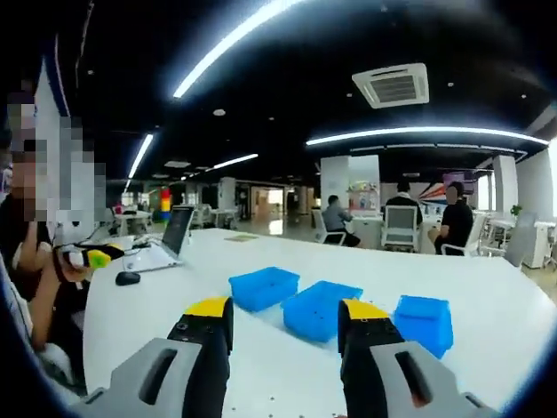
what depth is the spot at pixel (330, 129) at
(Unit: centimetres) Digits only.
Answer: 355
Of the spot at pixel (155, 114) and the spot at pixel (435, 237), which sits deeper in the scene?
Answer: spot at pixel (155, 114)
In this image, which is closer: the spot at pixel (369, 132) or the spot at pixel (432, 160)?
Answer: spot at pixel (369, 132)
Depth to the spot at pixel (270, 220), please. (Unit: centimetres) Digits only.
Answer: 486
